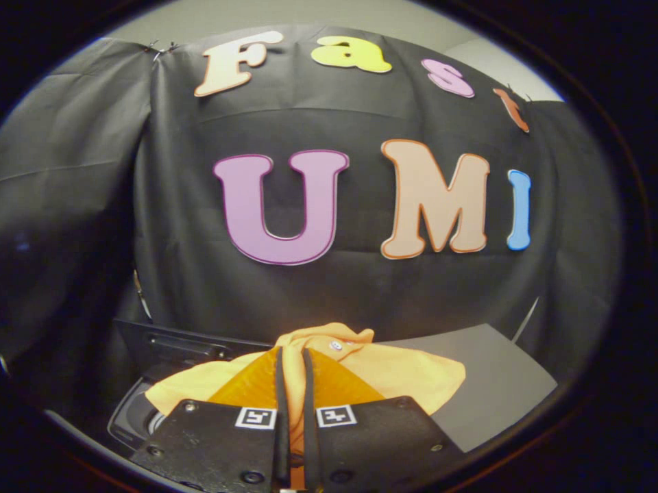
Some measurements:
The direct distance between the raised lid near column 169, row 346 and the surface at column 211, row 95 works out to 0.669 metres.
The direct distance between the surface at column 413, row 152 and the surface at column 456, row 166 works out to 0.126 metres.
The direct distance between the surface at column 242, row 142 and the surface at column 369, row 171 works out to 0.299 metres.
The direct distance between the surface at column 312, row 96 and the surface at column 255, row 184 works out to 0.288 metres.
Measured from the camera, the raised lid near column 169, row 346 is 0.281 metres away.
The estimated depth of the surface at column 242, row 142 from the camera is 0.440 metres.
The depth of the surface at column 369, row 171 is 0.469 metres.
